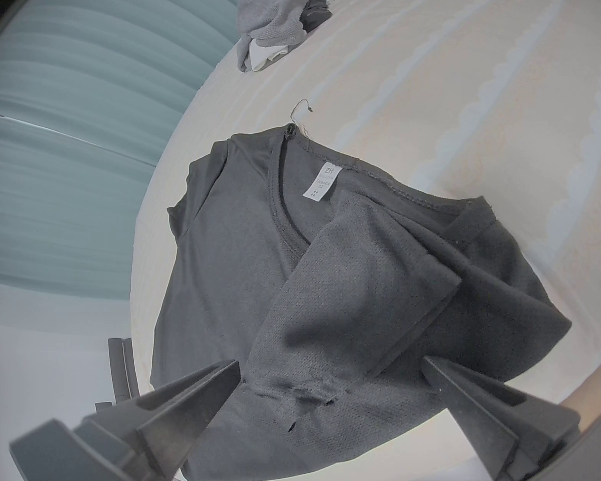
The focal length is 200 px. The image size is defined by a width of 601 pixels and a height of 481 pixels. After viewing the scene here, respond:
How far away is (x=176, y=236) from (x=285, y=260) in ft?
0.92

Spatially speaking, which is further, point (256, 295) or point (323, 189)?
point (256, 295)

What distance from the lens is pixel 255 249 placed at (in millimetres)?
183

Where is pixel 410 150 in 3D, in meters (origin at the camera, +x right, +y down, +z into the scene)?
(0.072, -0.062, 0.116)

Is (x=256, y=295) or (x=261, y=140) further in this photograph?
(x=261, y=140)

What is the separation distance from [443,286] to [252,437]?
20.7 centimetres

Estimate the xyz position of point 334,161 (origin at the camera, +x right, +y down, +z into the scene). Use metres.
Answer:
(0.025, -0.061, 0.148)

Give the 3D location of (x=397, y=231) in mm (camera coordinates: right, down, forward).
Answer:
(50, -6, 95)

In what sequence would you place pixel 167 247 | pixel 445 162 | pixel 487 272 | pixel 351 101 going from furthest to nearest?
pixel 167 247
pixel 351 101
pixel 445 162
pixel 487 272

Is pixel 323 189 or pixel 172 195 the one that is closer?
pixel 323 189

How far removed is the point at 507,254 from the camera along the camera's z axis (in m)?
0.06

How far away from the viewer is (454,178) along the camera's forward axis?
0.09m

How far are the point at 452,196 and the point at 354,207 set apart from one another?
58mm

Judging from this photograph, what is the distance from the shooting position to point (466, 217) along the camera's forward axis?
74 mm

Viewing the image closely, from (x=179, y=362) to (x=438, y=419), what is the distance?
0.35 m

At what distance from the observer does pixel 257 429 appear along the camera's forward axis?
0.13 meters

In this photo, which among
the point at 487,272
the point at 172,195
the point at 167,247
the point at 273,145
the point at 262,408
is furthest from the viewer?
the point at 172,195

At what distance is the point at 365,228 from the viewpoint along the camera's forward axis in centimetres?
10.3

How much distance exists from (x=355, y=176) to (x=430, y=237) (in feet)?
0.22

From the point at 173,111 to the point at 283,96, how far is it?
1.39m

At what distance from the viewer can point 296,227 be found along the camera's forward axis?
0.15m

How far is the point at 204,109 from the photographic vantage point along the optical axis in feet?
1.93

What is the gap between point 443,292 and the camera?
0.07m
